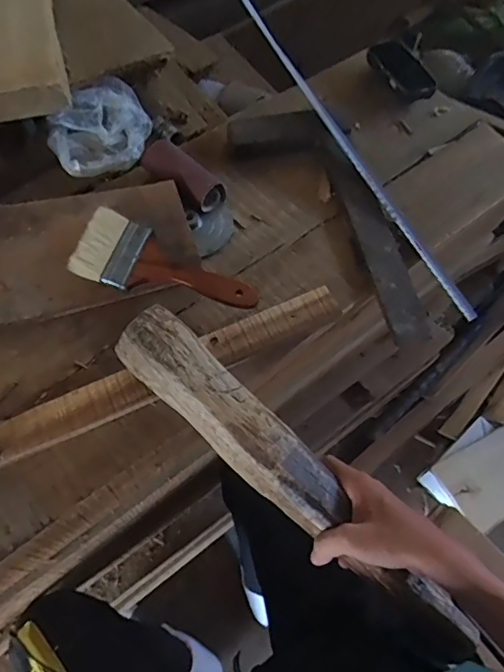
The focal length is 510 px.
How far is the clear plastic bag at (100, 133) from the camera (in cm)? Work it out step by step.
Edge pixels: (56, 158), (141, 105)
Actual size ≈ 11.8 cm
Apparent size = √((141 − 56)² + (158 − 105)²) = 100 px
Depth = focal length × actual size ÷ apparent size = 510 × 11.8 ÷ 100 = 60.2 cm
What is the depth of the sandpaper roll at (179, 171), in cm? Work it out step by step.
Edge pixels: (146, 147), (220, 204)
Actual size ≈ 10.6 cm
Apparent size = √((220 − 146)² + (204 − 147)²) = 93 px
Depth = focal length × actual size ÷ apparent size = 510 × 10.6 ÷ 93 = 58.1 cm
